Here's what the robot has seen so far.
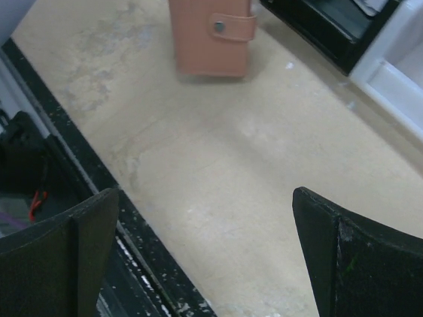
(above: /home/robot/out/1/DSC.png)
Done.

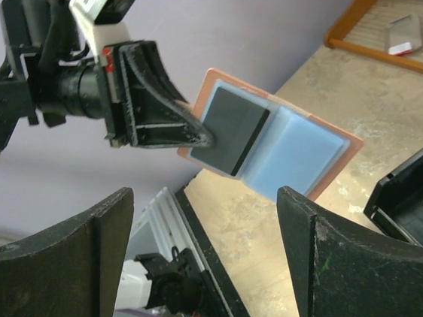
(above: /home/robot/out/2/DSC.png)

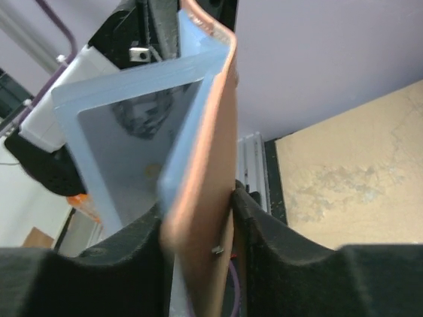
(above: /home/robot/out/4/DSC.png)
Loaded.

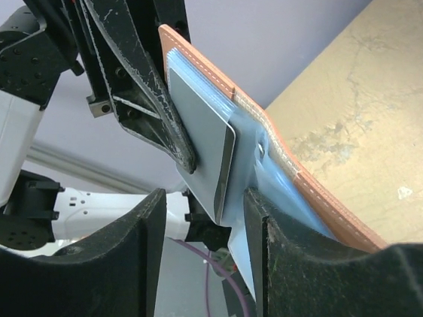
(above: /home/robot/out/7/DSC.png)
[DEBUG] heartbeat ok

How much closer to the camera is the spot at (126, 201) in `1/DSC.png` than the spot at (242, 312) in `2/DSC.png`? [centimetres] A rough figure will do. 16 cm.
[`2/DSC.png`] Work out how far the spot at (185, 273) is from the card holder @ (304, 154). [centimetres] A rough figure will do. 43 cm.
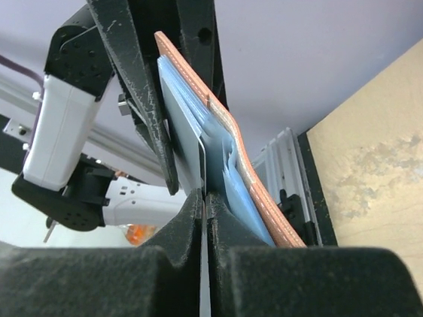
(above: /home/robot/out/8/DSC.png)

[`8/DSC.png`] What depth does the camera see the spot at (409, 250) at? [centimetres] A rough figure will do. 37 cm.
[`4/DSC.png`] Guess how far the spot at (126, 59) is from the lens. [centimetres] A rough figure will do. 30 cm.
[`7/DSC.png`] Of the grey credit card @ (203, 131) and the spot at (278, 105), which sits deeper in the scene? The spot at (278, 105).
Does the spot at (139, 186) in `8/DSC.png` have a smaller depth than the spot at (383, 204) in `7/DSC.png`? Nope.
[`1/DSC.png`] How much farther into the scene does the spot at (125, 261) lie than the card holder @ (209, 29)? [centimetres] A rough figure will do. 5 cm.
